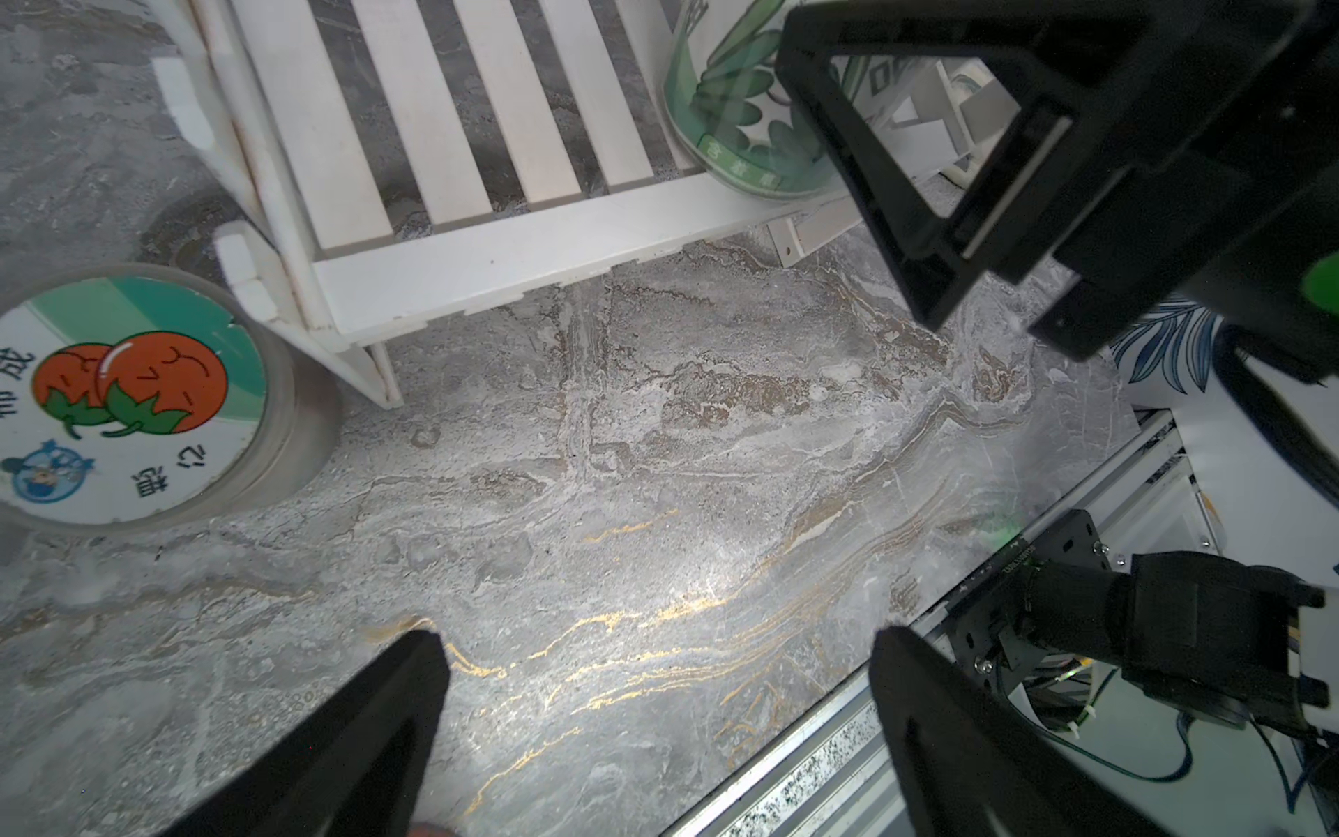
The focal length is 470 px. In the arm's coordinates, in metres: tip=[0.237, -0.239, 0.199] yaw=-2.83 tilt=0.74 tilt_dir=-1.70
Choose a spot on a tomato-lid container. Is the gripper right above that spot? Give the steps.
Tomato-lid container: pixel (169, 420)
Going straight down, the gripper lands at: (540, 548)
Error right in the image ~ -0.132 m
Error up in the image ~ 0.053 m
Image right, in the arm's axes = (cos(yaw), sin(yaw)) = (cos(-2.83), sin(-2.83)) = (-0.952, -0.307)
Image up, in the arm's axes = (-sin(yaw), cos(yaw)) = (0.307, -0.952)
Move = error right * image right + error up * image up = -0.132 * (-0.952, -0.307) + 0.053 * (0.307, -0.952) = (0.142, -0.010) m
New position = tip + move = (0.237, -0.239) + (0.142, -0.010) = (0.379, -0.249) m
Distance to move = sqrt(0.142**2 + (-0.010)**2) = 0.142 m
Lined up (within 0.02 m)? 0.142 >= 0.02, so no
